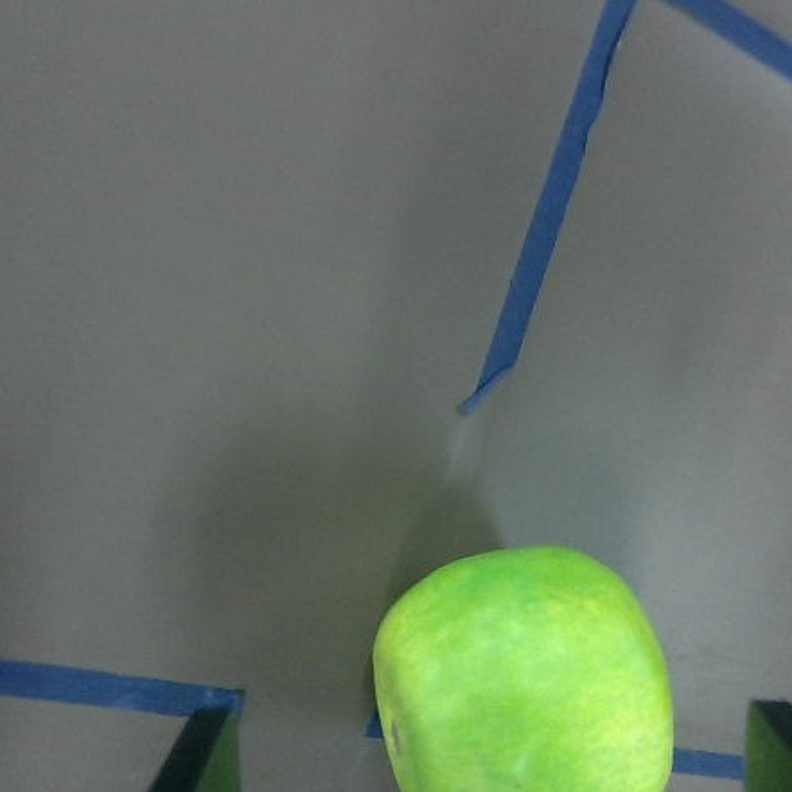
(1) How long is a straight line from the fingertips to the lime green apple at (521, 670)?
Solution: I estimate 41 mm.
